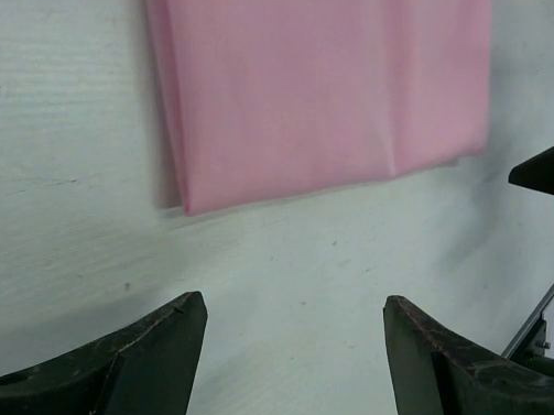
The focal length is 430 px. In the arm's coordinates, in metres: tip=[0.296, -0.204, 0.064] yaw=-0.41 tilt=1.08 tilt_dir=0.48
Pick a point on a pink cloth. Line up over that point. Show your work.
Pink cloth: pixel (300, 89)
Spot straight below the gripper: (212, 287)
Error right in the picture ≈ 0.034 m
Error up in the picture ≈ 0.082 m
Picture right, in the arm's axes = (cos(yaw), sin(yaw)) = (cos(-0.41), sin(-0.41)) = (0.917, -0.399)
Picture up, in the arm's axes = (-sin(yaw), cos(yaw)) = (0.399, 0.917)
Move = error right × picture right + error up × picture up = 0.034 × (0.917, -0.399) + 0.082 × (0.399, 0.917) = (0.064, 0.062) m
New position = tip + move = (0.296, -0.204) + (0.064, 0.062) = (0.360, -0.142) m
Length of the move = √(0.064² + 0.062²) = 0.089 m
Already lined up (within 0.02 m)? 0.089 ≥ 0.02, so no
